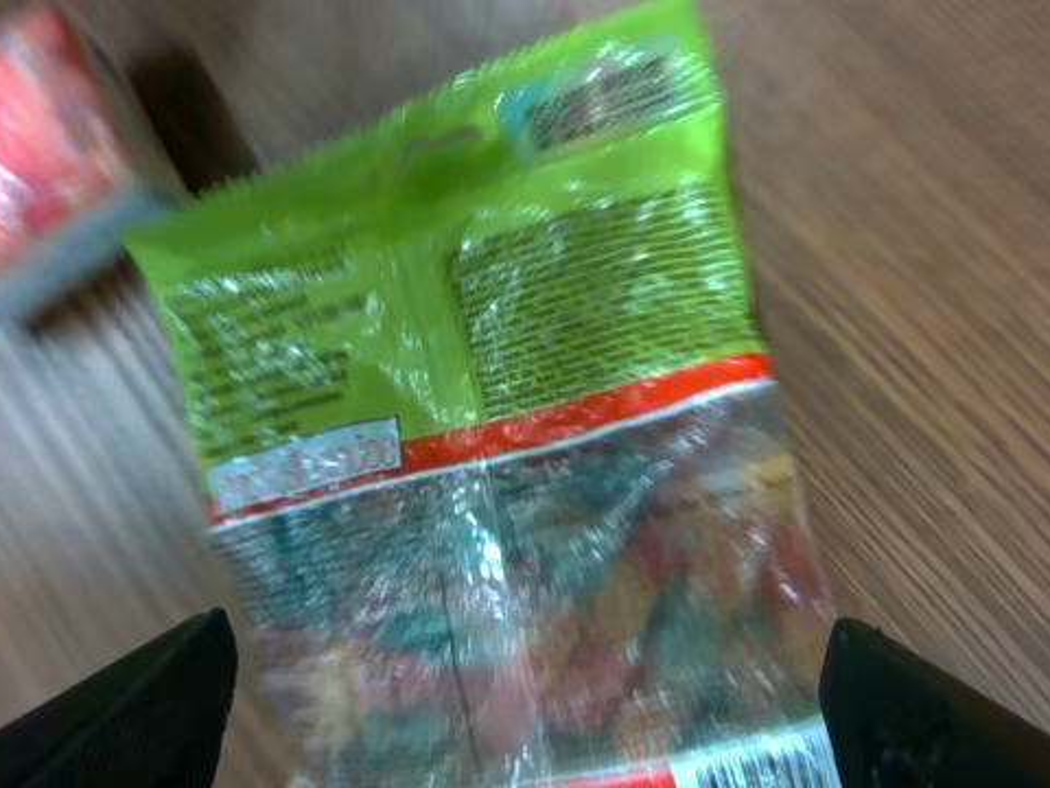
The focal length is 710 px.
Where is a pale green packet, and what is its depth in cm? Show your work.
Pixel: (473, 362)
Edge pixels: (213, 531), (768, 371)
Size in pixels = sqrt((768 - 213)**2 + (531 - 371)**2) = 578 px
Real size ~ 13.2 cm
Depth = focal length * real size / size in pixels = 710 * 13.2 / 578 = 16.2 cm
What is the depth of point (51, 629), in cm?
19.5
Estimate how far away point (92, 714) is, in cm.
6.5
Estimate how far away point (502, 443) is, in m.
0.154
